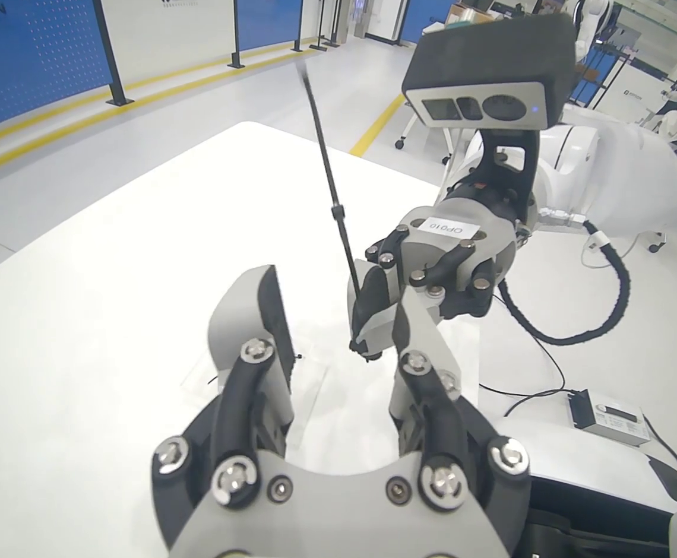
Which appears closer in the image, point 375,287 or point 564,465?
point 375,287

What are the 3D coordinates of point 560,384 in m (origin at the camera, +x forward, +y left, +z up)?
(1.061, -0.868, -0.415)

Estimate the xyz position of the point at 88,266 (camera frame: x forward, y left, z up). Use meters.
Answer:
(0.333, 0.306, 0.016)

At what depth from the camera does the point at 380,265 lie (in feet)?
0.53

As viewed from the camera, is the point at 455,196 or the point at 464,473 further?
the point at 455,196

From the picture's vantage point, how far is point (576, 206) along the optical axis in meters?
0.23

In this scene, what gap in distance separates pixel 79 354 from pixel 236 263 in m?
0.20

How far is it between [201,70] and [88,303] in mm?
3120

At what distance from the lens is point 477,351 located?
364 mm

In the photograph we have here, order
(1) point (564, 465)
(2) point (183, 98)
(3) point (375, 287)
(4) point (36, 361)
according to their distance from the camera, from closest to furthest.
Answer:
(3) point (375, 287) < (4) point (36, 361) < (1) point (564, 465) < (2) point (183, 98)

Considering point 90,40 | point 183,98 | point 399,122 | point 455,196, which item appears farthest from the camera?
point 399,122

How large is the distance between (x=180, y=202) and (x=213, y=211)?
54mm

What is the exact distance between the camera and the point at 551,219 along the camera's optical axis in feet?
0.68

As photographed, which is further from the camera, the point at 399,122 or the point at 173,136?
the point at 399,122

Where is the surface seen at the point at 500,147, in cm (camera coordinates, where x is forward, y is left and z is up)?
(18.9, -10.8, 8.8)

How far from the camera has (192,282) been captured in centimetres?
35.3

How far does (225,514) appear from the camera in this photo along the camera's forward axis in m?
0.05

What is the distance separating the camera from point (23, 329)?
0.27 meters

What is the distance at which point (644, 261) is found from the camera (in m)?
1.75

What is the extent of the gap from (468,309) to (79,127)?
2431mm

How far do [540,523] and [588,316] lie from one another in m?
1.20

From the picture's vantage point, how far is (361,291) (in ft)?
0.50

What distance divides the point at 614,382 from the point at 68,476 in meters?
1.67
